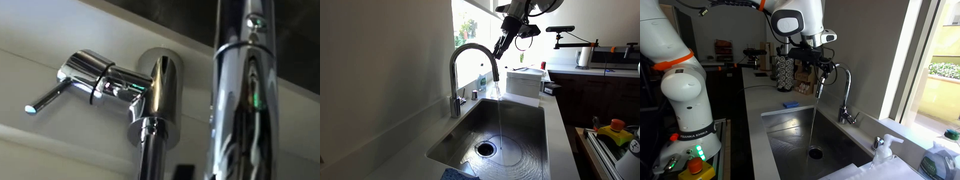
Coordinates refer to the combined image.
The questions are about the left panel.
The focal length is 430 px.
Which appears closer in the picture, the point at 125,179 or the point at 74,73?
the point at 74,73

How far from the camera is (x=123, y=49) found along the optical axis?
1.648 feet

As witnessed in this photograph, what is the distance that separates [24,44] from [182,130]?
201 mm

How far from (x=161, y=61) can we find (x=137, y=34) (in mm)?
39

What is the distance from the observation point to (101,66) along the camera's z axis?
1.459ft

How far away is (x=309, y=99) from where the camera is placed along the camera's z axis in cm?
53.5

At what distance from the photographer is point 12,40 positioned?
0.504 meters

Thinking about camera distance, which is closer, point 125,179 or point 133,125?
point 133,125

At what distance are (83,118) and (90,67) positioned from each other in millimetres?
77

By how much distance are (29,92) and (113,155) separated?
0.110 metres

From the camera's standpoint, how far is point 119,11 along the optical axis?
1.577 feet

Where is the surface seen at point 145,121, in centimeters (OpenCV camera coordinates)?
(-1.3, 3.1, 42.9)

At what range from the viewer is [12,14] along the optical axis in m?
0.481

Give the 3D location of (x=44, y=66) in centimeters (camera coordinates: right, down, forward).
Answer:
(-12.7, -2.5, 52.3)

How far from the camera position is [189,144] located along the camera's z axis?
53.2 centimetres

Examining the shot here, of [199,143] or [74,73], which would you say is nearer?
[74,73]

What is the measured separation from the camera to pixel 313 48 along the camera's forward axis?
0.660 meters

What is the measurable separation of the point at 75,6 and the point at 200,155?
219 millimetres

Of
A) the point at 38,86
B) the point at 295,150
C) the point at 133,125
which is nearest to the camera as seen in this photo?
the point at 133,125

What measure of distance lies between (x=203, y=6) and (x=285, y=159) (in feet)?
0.797

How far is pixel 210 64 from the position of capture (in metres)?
0.506

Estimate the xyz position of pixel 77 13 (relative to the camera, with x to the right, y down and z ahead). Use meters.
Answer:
(-0.081, -0.077, 0.474)

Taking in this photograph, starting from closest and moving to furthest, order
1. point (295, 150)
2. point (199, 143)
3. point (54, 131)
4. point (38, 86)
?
point (54, 131), point (38, 86), point (199, 143), point (295, 150)
